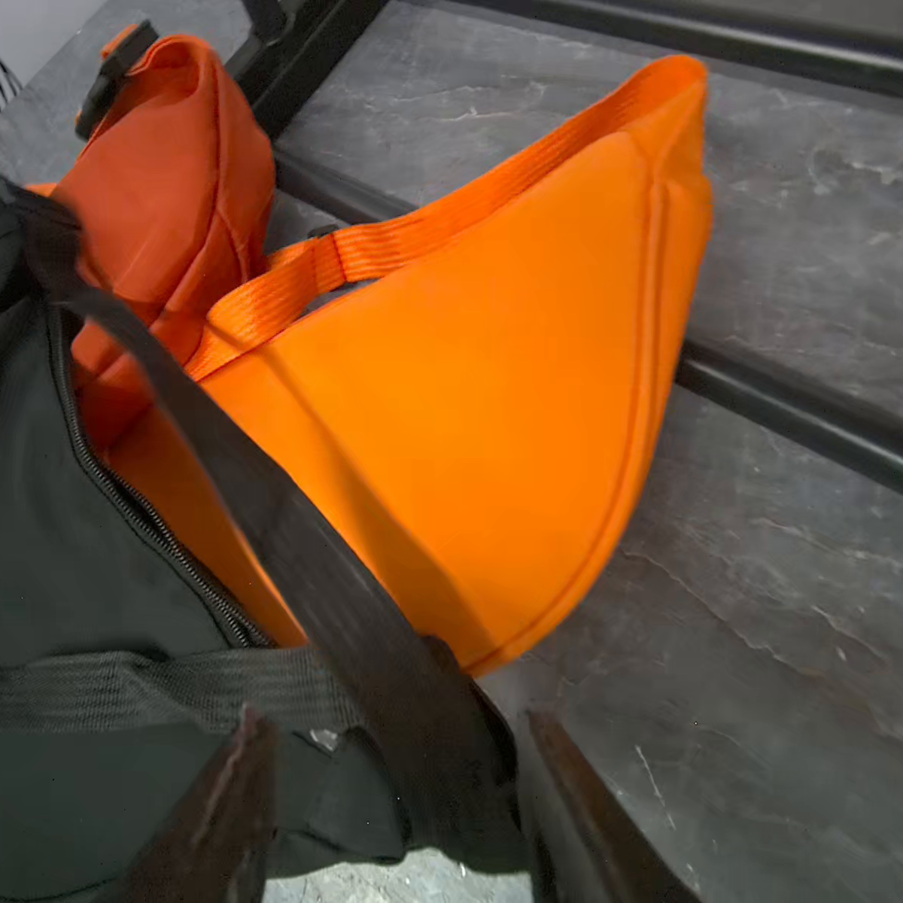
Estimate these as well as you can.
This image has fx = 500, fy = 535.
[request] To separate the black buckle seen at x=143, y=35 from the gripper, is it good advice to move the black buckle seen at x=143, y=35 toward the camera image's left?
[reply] yes
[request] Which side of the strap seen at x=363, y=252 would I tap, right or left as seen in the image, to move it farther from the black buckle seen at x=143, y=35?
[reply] left
